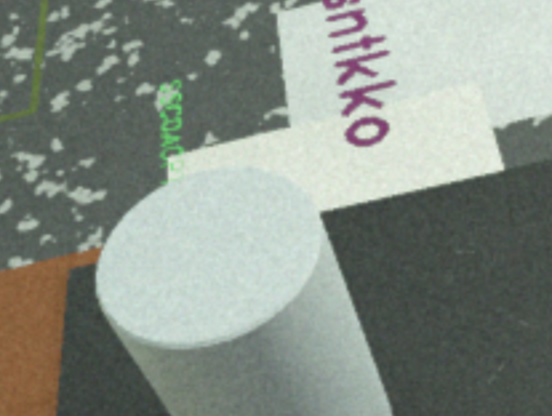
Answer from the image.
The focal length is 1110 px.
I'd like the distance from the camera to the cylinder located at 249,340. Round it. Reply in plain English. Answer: Roughly 0.23 meters from the viewpoint.
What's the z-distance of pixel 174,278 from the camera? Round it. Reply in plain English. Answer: About 0.25 meters.
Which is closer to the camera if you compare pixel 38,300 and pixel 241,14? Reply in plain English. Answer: It's pixel 38,300.
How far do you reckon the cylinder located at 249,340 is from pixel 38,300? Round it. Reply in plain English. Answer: Roughly 0.16 meters in a straight line.
